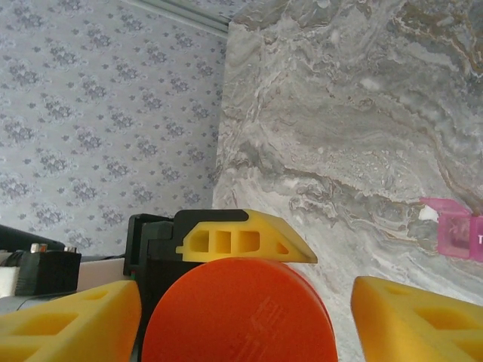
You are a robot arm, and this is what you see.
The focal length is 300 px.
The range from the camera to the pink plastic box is 259 millimeters.
